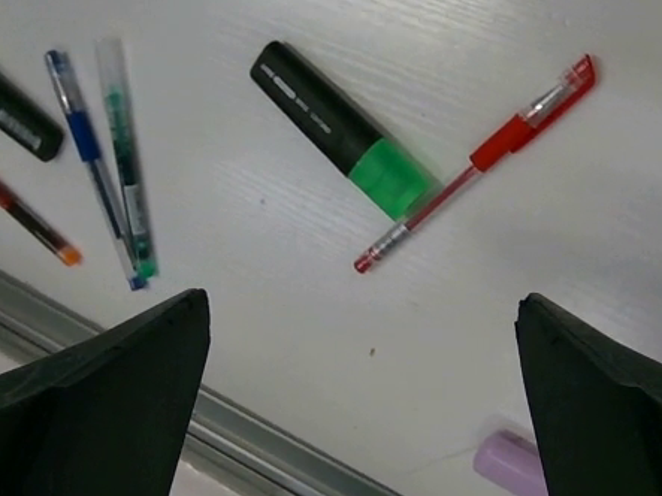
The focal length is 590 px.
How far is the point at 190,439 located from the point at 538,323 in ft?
1.124

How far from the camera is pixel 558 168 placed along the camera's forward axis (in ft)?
0.826

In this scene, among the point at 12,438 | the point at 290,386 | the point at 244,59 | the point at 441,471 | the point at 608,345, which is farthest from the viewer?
the point at 290,386

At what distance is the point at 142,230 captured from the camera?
1.198 feet

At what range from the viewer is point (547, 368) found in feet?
0.389

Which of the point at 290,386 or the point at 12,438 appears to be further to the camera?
the point at 290,386

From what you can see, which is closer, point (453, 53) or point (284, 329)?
point (453, 53)

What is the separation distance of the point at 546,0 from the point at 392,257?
0.140 metres

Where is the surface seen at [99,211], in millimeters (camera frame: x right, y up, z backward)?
(-145, 23, -381)

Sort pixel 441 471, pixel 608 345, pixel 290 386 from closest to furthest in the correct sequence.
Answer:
pixel 608 345 → pixel 441 471 → pixel 290 386

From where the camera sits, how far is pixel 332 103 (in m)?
0.278

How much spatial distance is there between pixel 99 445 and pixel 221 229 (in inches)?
9.85

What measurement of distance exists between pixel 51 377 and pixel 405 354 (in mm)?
240

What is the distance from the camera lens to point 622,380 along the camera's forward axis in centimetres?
8.6

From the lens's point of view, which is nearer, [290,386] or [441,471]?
[441,471]

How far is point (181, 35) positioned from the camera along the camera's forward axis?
0.315m

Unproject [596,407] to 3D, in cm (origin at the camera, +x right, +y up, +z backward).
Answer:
(4.2, -2.5, -9.1)

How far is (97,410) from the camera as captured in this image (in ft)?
0.319

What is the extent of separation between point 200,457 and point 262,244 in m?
0.172

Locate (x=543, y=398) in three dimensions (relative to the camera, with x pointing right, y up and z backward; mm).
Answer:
(45, -32, -121)

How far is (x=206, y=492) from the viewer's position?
413mm

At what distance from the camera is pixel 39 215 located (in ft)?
1.331

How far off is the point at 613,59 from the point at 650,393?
19.2 cm
